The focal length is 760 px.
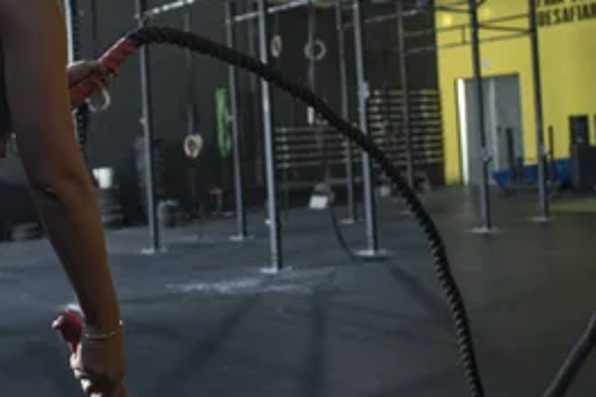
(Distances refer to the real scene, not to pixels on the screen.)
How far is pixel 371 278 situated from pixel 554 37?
7098mm

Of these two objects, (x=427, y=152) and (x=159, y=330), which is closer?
(x=159, y=330)

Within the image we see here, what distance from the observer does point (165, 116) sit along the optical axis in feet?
28.4

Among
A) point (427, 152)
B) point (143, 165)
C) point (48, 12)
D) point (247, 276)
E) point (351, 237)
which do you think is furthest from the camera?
point (427, 152)

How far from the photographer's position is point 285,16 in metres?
10.2

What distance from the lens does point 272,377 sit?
117 inches

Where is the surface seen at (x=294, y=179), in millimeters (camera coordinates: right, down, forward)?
(-66, -258, 9839)

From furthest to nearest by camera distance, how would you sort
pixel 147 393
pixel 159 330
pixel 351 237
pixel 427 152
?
pixel 427 152, pixel 351 237, pixel 159 330, pixel 147 393

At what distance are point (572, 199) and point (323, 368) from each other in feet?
22.6

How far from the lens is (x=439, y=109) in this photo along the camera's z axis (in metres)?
11.8

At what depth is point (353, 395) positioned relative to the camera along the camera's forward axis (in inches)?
109

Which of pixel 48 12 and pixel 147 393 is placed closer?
pixel 48 12

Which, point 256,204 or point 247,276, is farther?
point 256,204

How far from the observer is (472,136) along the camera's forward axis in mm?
11774

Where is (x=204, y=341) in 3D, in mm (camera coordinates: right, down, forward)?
(-428, 636, 3460)

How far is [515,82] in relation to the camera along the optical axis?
36.6 ft

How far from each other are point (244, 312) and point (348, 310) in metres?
0.53

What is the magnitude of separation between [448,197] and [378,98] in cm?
167

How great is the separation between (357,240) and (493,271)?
162 centimetres

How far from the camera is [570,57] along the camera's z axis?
10.5 metres

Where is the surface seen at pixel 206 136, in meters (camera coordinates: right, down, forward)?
(-1.10, -0.74, 8.98)

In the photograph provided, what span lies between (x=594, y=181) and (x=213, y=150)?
15.1 feet

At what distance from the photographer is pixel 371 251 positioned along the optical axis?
5.58m
